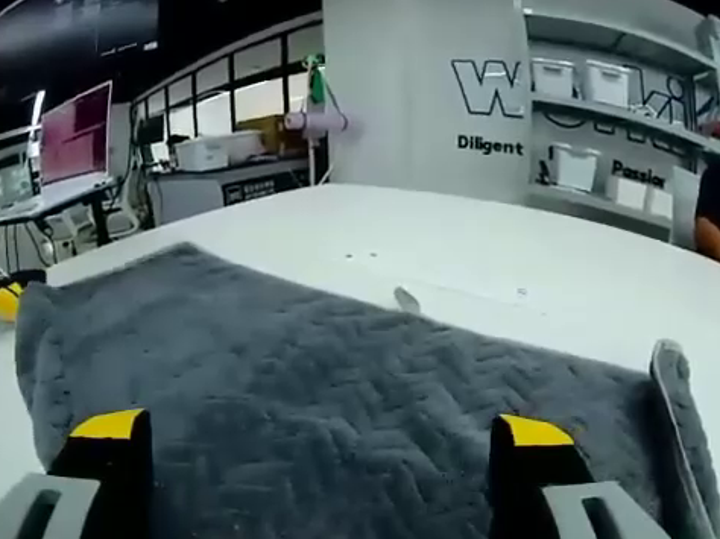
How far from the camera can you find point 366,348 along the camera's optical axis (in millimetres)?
246

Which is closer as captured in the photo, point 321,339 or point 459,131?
point 321,339

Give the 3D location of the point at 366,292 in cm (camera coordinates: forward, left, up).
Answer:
(34.3, -0.7, -2.4)

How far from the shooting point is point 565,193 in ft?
5.265

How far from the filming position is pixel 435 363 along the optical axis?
228 mm

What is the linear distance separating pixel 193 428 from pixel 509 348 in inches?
9.50

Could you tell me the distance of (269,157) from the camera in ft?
8.070

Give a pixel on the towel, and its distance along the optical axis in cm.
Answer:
(334, 406), 18.8 cm

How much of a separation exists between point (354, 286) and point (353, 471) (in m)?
0.228

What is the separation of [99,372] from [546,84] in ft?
7.281

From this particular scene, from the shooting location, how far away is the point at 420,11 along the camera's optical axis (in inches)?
78.55

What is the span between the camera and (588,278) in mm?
376

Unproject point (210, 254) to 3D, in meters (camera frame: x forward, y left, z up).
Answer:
(0.445, 0.224, 0.023)

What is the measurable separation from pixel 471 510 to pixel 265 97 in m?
4.286

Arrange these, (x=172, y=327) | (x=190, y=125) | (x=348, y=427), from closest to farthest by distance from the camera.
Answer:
(x=348, y=427) < (x=172, y=327) < (x=190, y=125)

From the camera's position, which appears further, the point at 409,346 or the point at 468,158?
the point at 468,158

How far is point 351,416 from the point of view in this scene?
7.11 inches

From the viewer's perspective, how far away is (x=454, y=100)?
2247 millimetres
